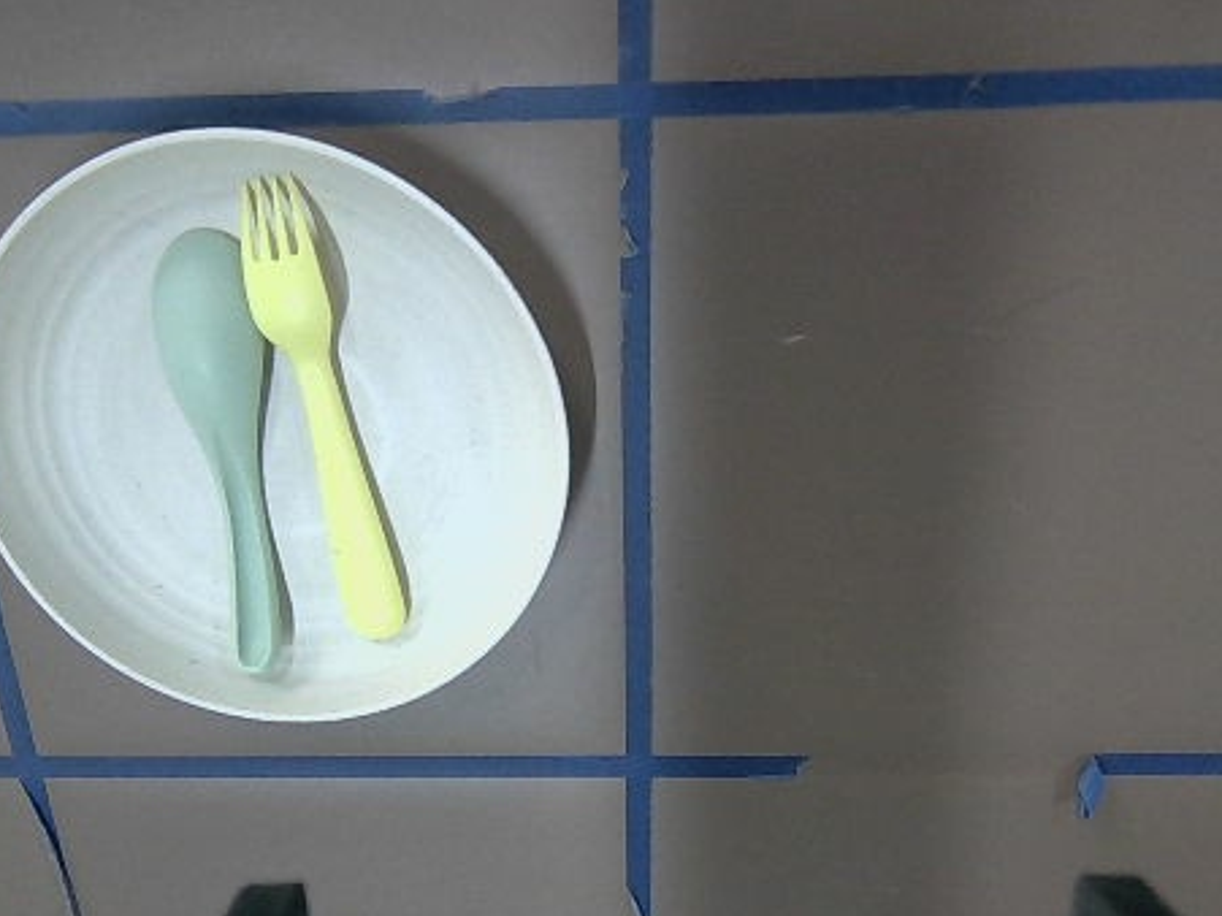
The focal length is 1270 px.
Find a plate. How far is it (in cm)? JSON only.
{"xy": [96, 500], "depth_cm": 43.9}
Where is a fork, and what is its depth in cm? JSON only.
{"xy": [283, 234], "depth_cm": 39.0}
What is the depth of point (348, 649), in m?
0.457
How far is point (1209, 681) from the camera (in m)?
0.460
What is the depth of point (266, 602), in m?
0.444
